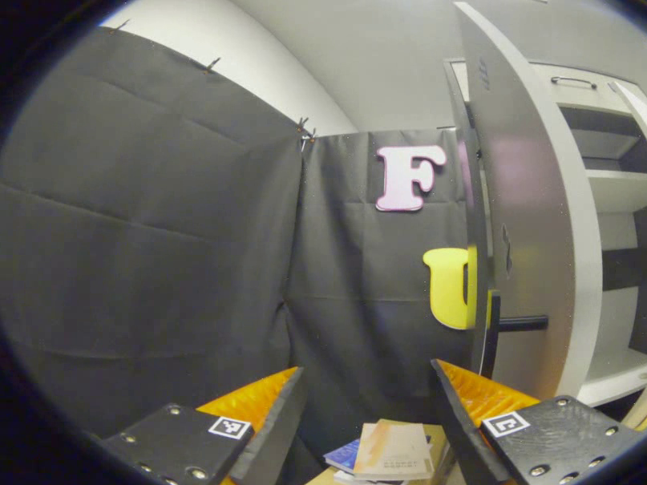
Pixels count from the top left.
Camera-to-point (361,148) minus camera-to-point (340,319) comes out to 5.9 inches.
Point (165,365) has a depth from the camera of 20.7 inches.
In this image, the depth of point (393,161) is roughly 39.0 inches.
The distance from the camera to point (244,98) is 34.0 inches.
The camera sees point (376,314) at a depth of 34.1 inches.
